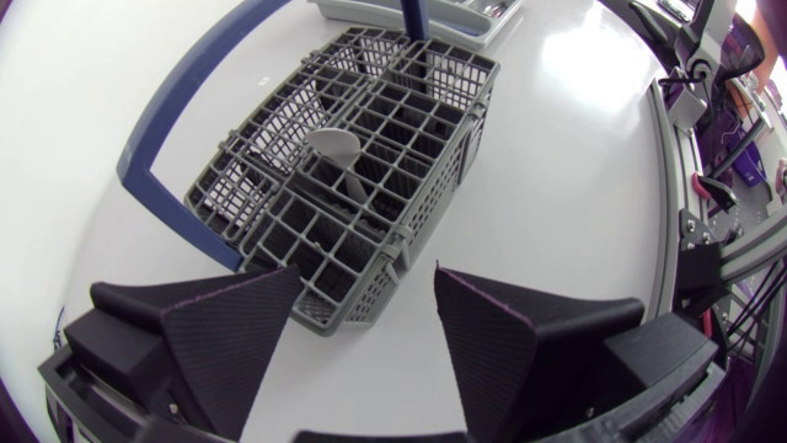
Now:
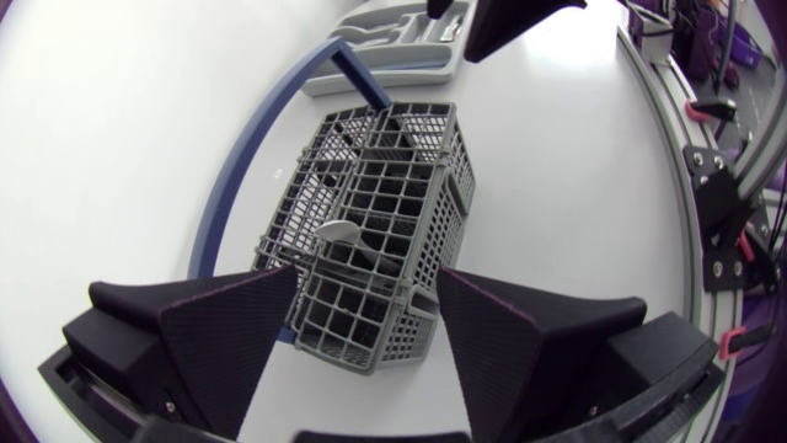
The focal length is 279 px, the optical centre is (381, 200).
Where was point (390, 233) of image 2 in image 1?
[396, 166]
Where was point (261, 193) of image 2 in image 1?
[239, 97]
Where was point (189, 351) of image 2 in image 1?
on the gripper
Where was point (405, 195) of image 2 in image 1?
[424, 130]
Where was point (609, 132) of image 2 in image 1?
[616, 163]
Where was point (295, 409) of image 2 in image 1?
hidden
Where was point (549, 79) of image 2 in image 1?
[574, 91]
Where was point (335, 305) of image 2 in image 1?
[302, 235]
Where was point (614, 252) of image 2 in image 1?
[591, 276]
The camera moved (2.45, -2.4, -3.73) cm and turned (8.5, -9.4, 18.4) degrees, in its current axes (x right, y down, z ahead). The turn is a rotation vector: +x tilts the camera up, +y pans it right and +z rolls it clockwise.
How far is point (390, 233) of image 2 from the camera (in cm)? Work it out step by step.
In image 1: (396, 166)
Lens distortion: small
With the camera's turn undone = (396, 166) rotated by (-8.5, 9.4, -18.4) degrees = (437, 196)
Parallax in x = 437 − 390 = 47 px
Pixels from centre = 437 − 381 = 56 px
Depth = (focal length × move right − pixels from centre × move ahead) / parallax = (279 × 2.45 − 56 × (-3.73)) / 47 = (683.55 − (-208.88)) / 47 = 892.43 / 47 = 19.0 cm
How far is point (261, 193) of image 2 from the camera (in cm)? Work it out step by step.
In image 1: (239, 97)
Lens distortion: too large to triangulate
Depth by eye ≈ 48.9 cm
